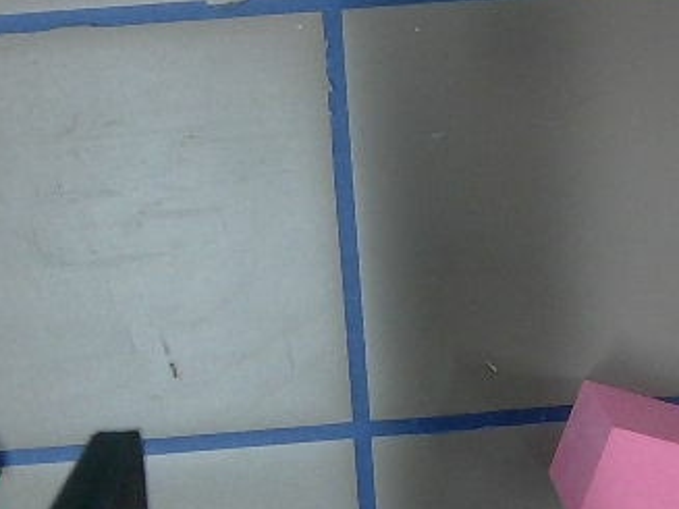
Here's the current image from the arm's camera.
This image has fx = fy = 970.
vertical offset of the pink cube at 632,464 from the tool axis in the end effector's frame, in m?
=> Go 0.154m down.
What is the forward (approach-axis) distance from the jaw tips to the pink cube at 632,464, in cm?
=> Still 30.6cm.
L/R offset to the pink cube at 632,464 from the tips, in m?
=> 0.116m right, more or less.
